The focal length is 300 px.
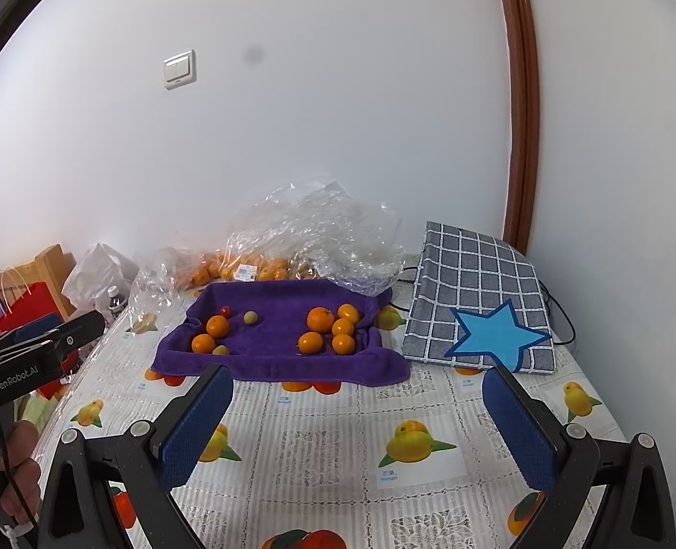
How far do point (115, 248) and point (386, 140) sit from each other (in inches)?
33.48

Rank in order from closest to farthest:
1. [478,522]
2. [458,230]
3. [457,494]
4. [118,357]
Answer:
1. [478,522]
2. [457,494]
3. [118,357]
4. [458,230]

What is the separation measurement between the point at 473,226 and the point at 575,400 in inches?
20.17

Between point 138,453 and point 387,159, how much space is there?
0.670m

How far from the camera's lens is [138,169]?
0.629m

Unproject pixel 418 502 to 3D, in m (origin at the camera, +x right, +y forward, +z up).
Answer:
(0.076, 0.222, -0.230)

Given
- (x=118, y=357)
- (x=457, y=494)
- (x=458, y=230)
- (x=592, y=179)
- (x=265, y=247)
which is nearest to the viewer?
(x=457, y=494)

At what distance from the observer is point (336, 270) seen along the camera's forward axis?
560mm

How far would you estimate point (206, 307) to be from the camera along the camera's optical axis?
1.724ft

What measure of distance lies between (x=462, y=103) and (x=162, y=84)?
28.70 inches

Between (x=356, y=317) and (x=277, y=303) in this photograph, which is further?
(x=277, y=303)

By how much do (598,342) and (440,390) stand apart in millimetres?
339

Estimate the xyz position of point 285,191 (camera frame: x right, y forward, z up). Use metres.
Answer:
(-0.125, 0.666, 0.193)

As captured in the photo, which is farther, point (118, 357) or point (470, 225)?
point (470, 225)

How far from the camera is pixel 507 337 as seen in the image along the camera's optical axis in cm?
38.6

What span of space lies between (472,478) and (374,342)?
0.225 m

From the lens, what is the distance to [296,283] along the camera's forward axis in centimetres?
56.0

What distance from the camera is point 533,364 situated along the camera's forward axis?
0.332 m

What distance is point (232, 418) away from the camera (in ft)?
1.106

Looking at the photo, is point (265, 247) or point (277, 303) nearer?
point (277, 303)

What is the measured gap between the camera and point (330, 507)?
229mm

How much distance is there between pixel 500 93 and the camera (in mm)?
524

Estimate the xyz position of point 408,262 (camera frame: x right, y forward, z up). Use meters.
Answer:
(0.165, 0.675, 0.028)
